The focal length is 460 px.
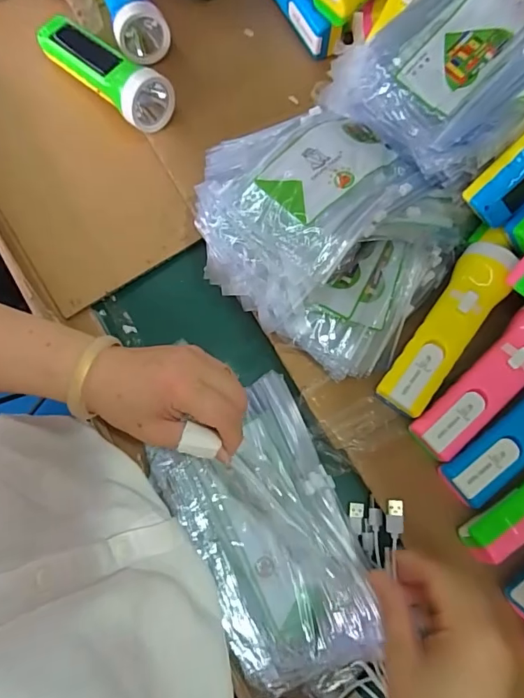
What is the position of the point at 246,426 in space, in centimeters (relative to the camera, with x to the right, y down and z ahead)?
(-1.1, 7.4, 42.6)

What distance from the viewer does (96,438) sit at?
390 mm

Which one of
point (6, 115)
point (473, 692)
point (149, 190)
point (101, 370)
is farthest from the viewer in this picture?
point (6, 115)

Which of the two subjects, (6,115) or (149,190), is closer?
(149,190)

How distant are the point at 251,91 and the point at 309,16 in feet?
0.303

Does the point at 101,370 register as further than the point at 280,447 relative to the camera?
No

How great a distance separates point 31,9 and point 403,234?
507 millimetres

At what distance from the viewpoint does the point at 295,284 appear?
38.5 centimetres

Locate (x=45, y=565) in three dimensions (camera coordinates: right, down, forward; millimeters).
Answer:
(-116, 119, 253)

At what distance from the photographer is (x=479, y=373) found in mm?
386

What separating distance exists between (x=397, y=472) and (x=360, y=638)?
0.135 meters

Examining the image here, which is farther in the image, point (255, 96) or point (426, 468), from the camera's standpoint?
point (255, 96)

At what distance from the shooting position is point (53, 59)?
1.729 ft

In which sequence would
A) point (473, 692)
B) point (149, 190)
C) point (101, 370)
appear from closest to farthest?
1. point (473, 692)
2. point (101, 370)
3. point (149, 190)

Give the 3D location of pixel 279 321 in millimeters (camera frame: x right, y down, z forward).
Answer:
(17, -21, 404)

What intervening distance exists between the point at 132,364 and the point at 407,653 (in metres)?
0.256

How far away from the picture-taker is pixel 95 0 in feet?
1.822

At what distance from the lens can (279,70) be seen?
52.0 cm

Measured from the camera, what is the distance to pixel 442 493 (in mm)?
383

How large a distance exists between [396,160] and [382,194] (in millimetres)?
45

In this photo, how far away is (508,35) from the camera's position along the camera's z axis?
37.8 centimetres

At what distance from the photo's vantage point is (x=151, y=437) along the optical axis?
334mm

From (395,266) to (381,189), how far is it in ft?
0.216
